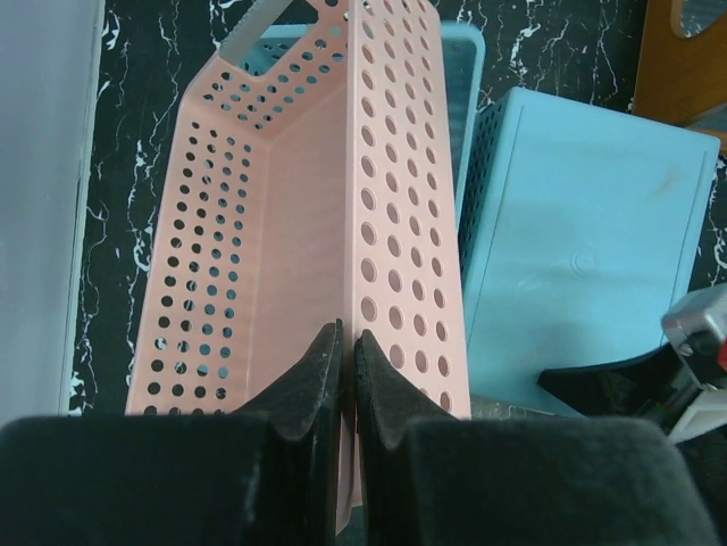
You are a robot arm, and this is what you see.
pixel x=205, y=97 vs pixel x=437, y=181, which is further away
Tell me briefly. The more distant is pixel x=205, y=97.
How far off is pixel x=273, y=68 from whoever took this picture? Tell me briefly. About 28.2cm.
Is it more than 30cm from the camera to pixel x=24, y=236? yes
